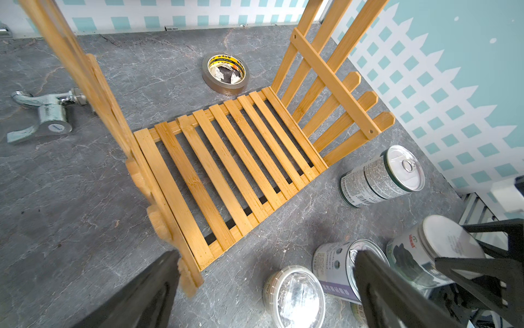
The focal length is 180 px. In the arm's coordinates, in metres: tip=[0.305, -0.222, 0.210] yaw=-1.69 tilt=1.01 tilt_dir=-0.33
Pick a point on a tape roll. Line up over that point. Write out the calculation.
Tape roll: pixel (222, 66)
Where the gripper would land: (221, 265)
Gap right in the image ≈ -0.038 m
Gap up in the image ≈ 0.361 m
Image right, in the arm's axes = (cos(yaw), sin(yaw)) = (cos(-1.69), sin(-1.69)) = (-0.119, -0.993)
Image up, in the arm's axes = (-sin(yaw), cos(yaw)) = (0.993, -0.119)
Move = gap right * image right + gap up * image up = -0.038 * (-0.119, -0.993) + 0.361 * (0.993, -0.119) = (0.363, -0.005) m
New position = tip + move = (0.305, -0.222) + (0.363, -0.005) = (0.668, -0.227) m
Length of the move = sqrt(0.363^2 + (-0.005)^2) = 0.363 m
Lined up before moving (within 0.02 m)? 0.363 >= 0.02, so no
